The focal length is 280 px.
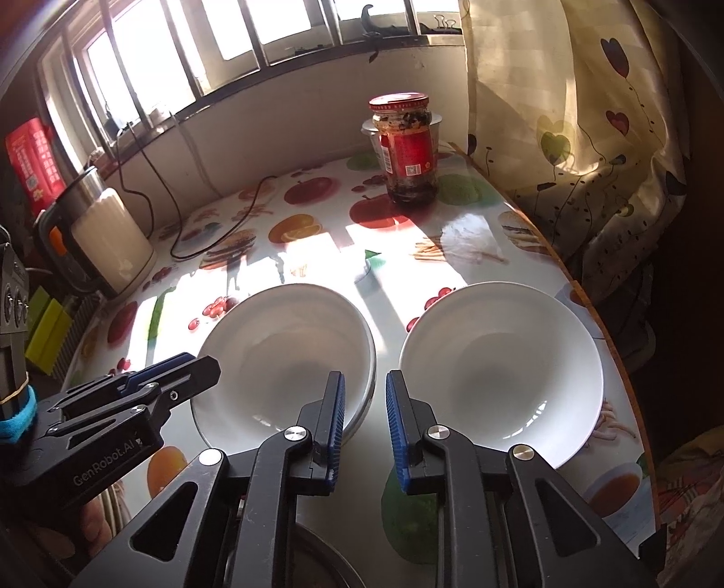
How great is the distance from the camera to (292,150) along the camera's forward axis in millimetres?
471

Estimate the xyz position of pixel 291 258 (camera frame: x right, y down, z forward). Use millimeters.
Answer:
(-81, -56, 310)

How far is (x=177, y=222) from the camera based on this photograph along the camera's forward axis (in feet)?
1.661

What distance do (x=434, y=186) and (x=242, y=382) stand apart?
0.975 ft

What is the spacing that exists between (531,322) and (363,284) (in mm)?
156

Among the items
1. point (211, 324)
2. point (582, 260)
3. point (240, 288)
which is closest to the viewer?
point (211, 324)

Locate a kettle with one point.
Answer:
(108,239)

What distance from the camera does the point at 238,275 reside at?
31.5 cm

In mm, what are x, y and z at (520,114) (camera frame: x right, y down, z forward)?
(238, -289, 291)

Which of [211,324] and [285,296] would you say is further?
[211,324]

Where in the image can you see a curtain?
[588,135]

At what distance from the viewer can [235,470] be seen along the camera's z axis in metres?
0.063

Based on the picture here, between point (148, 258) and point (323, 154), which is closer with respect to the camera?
point (148, 258)

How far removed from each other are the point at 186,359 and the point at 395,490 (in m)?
0.158

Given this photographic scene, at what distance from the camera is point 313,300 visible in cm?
16.2

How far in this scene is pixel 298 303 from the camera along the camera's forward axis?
0.545ft

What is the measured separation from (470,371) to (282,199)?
15.45 inches

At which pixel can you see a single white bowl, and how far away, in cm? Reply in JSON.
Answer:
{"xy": [502, 362], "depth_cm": 15.2}

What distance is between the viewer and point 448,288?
0.770 feet

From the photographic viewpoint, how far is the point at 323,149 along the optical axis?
1.568ft

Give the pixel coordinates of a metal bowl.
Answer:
(326,565)
